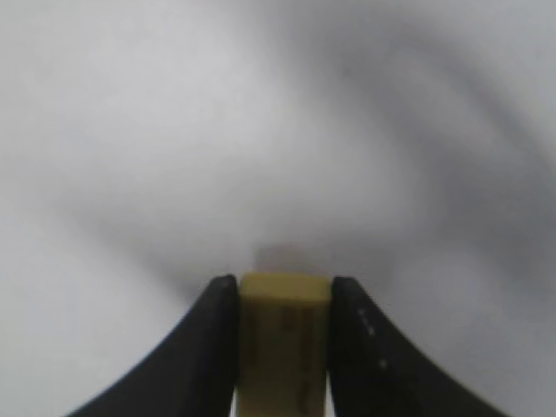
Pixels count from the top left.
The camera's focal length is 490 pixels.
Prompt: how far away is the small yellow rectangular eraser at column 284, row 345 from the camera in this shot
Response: Measured from the camera, the small yellow rectangular eraser at column 284, row 345 is 11.3 centimetres away.

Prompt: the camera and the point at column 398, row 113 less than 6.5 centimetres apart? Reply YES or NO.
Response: NO

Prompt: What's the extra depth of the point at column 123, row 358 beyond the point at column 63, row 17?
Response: Measured from the camera, the point at column 123, row 358 sits behind the point at column 63, row 17 by 2.9 centimetres.

